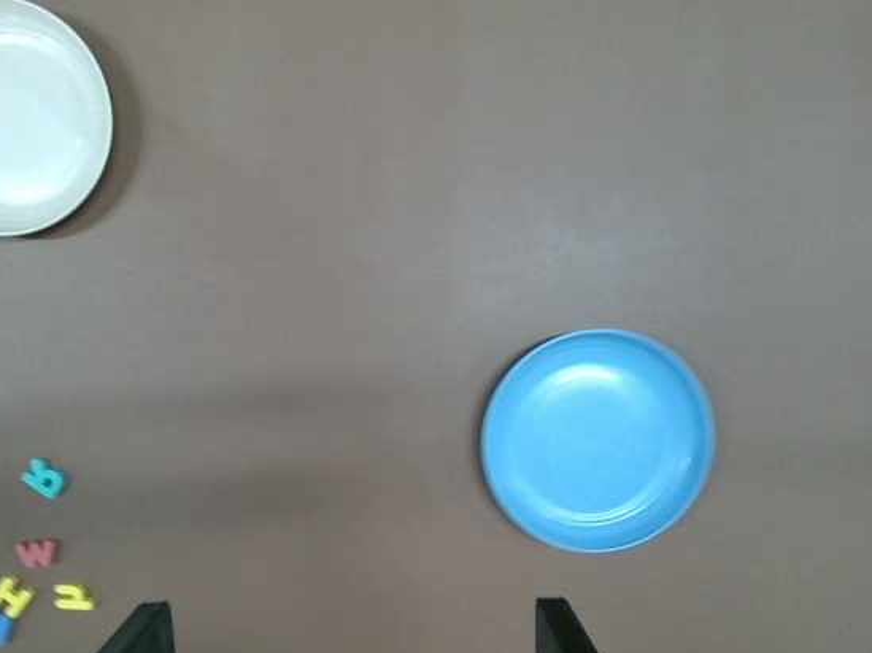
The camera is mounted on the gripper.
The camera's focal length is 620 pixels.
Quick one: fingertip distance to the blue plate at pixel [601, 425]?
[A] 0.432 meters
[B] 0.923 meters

A

